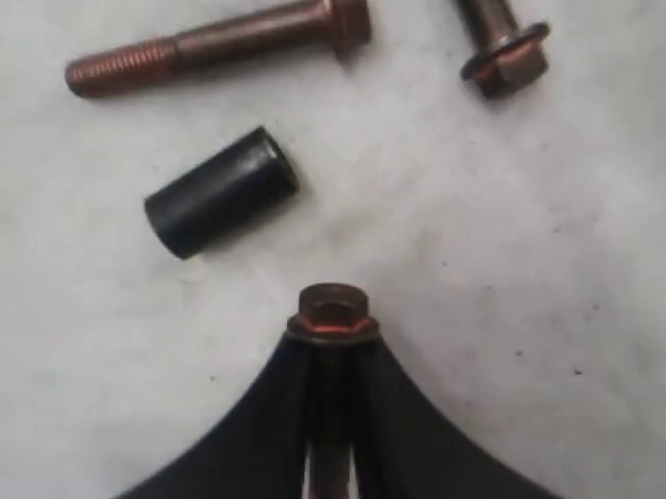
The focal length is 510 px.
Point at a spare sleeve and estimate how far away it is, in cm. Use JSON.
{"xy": [221, 192], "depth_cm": 12.7}
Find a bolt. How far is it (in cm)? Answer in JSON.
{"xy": [334, 310], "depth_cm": 10.6}
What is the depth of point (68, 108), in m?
0.139
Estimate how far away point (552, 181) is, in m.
0.138
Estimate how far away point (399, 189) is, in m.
0.139
